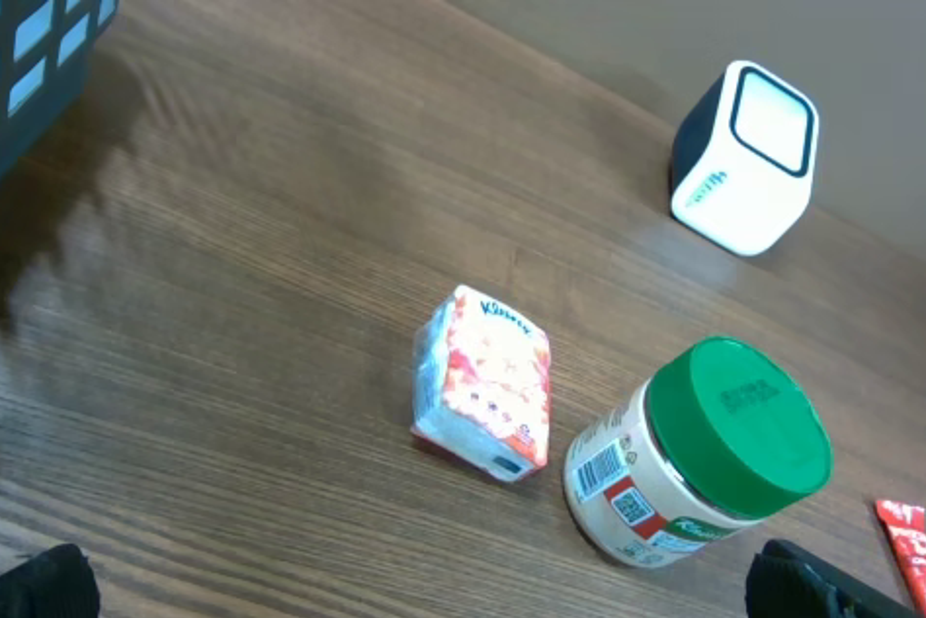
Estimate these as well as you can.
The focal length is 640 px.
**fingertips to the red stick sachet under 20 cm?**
No.

